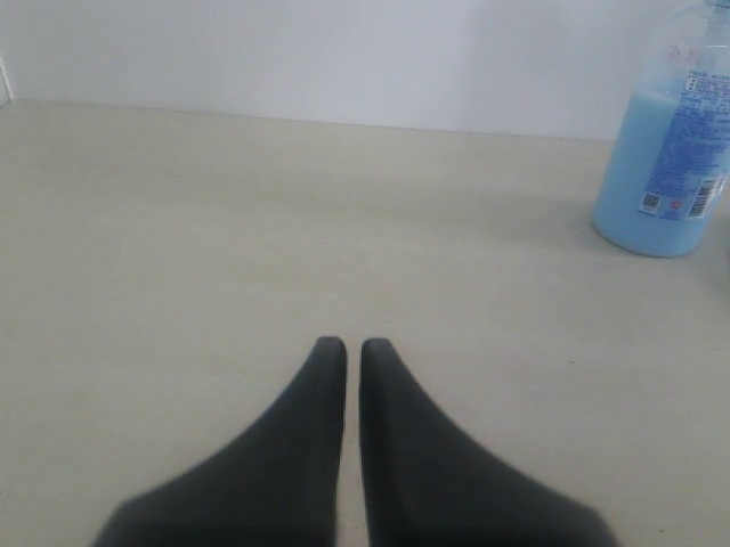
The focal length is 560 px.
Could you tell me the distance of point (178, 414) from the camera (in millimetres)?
325

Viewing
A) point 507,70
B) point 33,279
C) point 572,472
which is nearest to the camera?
point 572,472

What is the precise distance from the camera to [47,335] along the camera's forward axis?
1.226 ft

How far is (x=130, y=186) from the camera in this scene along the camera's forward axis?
545 millimetres

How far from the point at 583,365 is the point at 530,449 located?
84 mm

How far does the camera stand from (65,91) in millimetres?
708

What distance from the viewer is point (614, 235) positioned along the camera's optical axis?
1.609ft

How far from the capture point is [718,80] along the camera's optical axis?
15.47 inches

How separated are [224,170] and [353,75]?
0.194 meters

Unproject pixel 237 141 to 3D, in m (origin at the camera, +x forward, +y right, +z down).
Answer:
(0.643, -0.143, -0.122)

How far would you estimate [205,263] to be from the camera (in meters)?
0.446

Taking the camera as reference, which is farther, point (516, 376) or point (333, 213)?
point (333, 213)

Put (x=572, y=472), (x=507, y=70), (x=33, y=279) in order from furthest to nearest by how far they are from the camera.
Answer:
(x=507, y=70)
(x=33, y=279)
(x=572, y=472)

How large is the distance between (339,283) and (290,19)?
13.65 inches

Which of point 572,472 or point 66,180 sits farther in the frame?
point 66,180

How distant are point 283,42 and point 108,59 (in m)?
0.215

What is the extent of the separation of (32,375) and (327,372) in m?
0.319

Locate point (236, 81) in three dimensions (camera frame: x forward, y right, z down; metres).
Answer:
(0.676, -0.151, -0.200)

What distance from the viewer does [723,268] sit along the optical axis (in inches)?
18.60

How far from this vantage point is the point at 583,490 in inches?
11.66

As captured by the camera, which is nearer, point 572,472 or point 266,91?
point 572,472

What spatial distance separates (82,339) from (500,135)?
51.1cm

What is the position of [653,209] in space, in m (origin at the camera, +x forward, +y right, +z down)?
(0.457, 0.234, -0.032)
